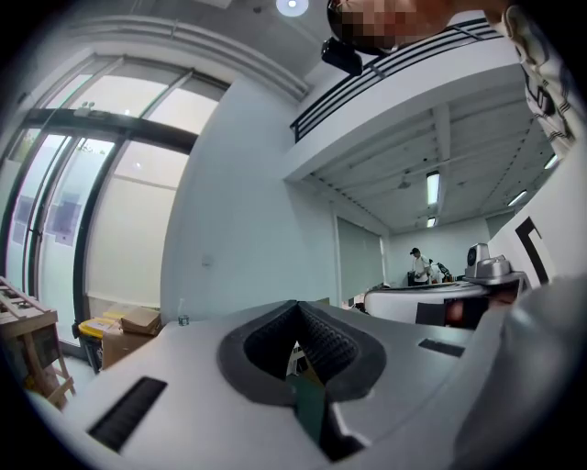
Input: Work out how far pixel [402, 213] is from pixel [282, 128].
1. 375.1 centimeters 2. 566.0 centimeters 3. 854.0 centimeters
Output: 1.
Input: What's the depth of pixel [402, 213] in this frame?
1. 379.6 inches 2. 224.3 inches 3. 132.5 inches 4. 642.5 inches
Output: 3.
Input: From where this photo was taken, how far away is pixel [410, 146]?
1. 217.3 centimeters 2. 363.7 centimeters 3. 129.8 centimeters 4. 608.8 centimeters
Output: 3.
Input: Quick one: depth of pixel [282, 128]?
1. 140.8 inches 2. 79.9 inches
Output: 2.
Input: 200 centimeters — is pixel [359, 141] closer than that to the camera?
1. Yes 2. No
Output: 1.
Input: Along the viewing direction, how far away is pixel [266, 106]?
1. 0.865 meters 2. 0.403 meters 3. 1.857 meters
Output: 3.
